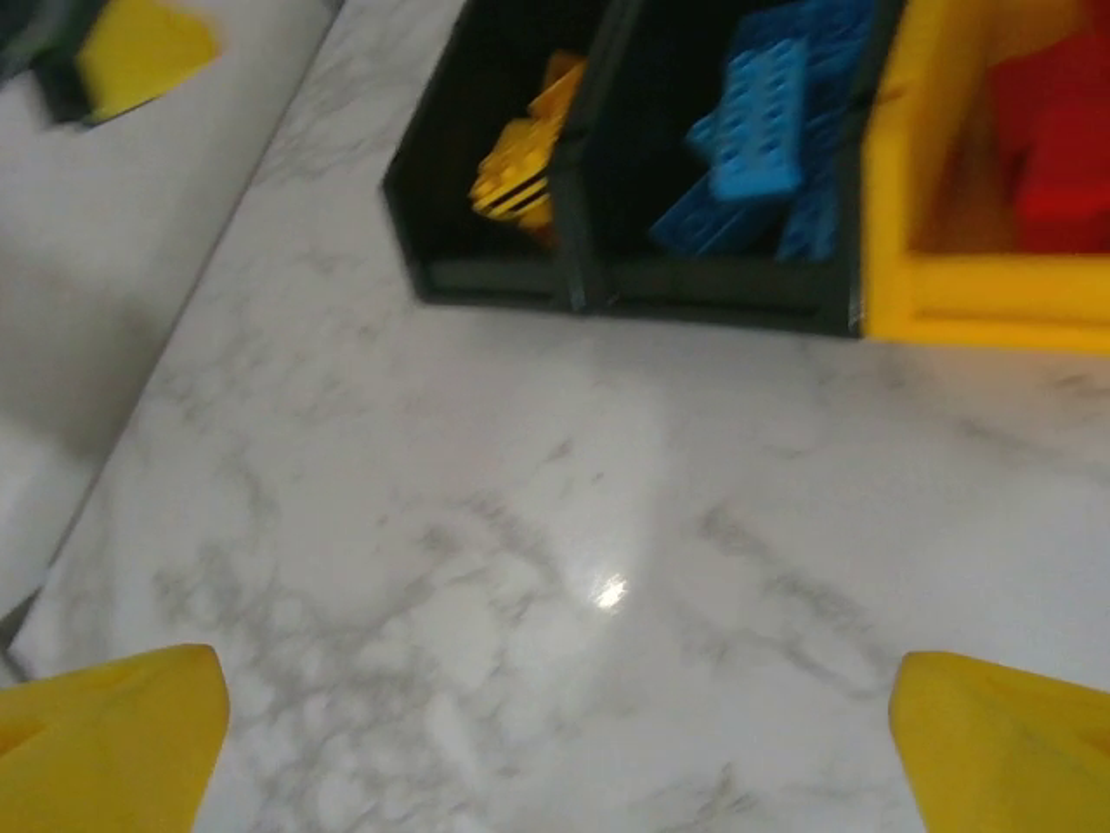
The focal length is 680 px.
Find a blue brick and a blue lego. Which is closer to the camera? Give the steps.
Blue brick: pixel (760, 111), depth ≈ 27.4 cm
Blue lego: pixel (699, 224), depth ≈ 30.2 cm
Compare the depths: 27.4 < 30.2
Closer: blue brick
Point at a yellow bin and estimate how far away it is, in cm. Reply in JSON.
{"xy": [946, 276], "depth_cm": 21.4}
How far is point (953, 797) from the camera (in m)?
0.080
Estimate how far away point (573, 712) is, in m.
0.274
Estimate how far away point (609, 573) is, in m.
0.288
